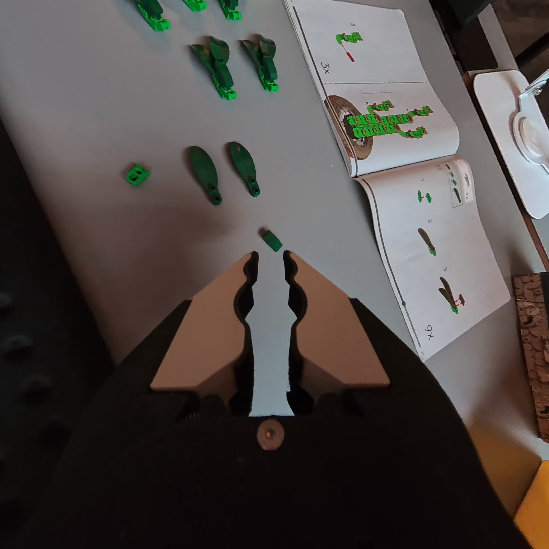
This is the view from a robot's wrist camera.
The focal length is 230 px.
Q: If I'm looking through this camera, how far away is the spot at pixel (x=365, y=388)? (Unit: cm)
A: about 6.3 centimeters
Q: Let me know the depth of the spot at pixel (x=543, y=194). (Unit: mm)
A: about 347 millimeters
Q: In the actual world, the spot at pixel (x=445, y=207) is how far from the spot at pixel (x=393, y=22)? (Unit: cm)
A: about 23.9 centimeters
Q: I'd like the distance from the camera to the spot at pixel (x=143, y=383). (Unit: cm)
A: about 6.4 centimeters
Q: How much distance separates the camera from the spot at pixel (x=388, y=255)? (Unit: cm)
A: about 22.6 centimeters
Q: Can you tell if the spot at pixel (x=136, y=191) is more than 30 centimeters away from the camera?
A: nope
